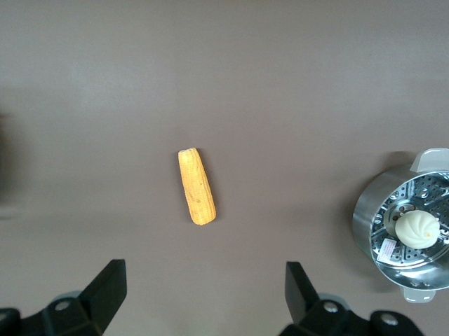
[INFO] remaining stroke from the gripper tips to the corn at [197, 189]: 357mm.
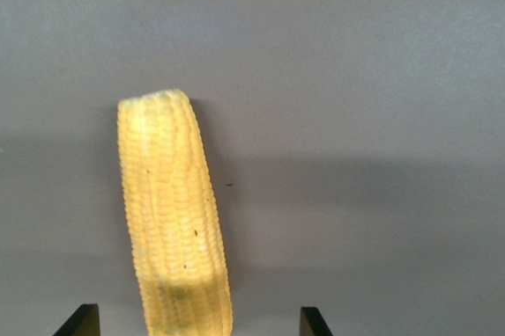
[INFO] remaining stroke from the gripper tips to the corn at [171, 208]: 5mm.
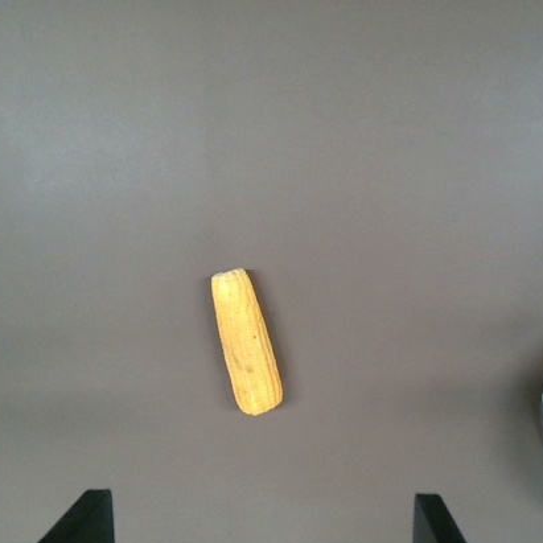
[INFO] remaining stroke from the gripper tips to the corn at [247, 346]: 356mm.
